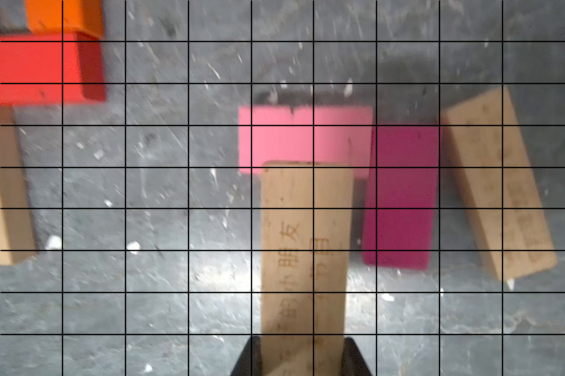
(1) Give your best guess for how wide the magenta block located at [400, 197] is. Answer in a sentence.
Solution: Measured across, the magenta block located at [400, 197] comes to 0.031 m.
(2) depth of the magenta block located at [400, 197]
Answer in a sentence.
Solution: Looking through the camera, the magenta block located at [400, 197] is about 0.123 m away.
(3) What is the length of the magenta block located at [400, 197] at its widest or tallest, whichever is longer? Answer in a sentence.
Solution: Taking its longest dimension, the magenta block located at [400, 197] measures about 0.060 m.
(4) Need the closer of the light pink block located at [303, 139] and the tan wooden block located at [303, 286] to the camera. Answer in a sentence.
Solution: Comparing how far the light pink block located at [303, 139] and the tan wooden block located at [303, 286] are from the camera, the nearer is the tan wooden block.
